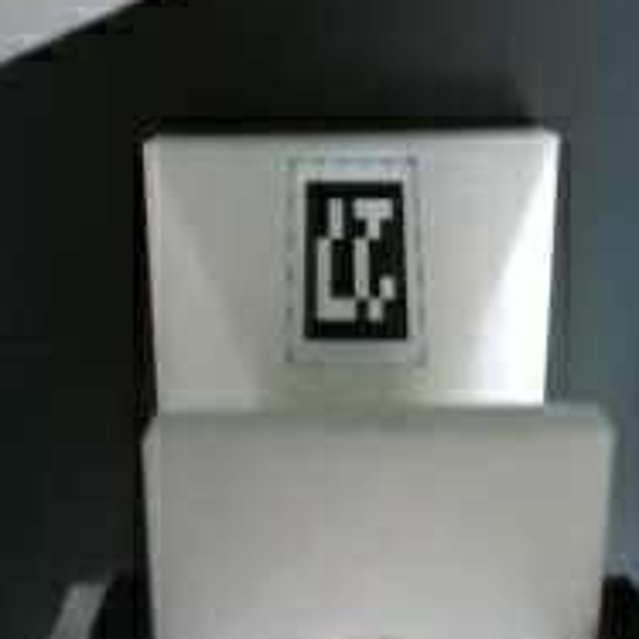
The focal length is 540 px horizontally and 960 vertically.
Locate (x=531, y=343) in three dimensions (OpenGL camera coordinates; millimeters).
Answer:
(45, -3, -115)

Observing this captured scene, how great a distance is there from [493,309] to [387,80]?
0.04 meters

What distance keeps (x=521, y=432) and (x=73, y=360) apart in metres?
0.11

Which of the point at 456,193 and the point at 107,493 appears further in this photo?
the point at 107,493

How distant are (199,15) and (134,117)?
0.064ft

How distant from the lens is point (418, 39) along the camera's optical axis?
11.9 cm

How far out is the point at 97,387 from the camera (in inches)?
5.17

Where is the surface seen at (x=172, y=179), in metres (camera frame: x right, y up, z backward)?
(-0.027, 0.015, -0.102)

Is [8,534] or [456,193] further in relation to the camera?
[8,534]

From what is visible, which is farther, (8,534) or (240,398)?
(8,534)

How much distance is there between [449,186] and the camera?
0.11 meters

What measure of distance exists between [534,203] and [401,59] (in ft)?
0.11

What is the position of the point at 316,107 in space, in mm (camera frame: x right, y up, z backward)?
(-1, 27, -121)

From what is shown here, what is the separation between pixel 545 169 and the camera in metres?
0.11

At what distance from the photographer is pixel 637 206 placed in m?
0.12

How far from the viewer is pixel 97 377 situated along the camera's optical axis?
0.429 ft

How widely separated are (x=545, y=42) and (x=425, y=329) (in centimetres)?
4.7

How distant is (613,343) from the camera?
130mm

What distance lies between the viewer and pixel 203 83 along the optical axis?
12.1 centimetres

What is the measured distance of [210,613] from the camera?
0.192ft

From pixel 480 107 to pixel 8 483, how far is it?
0.407ft
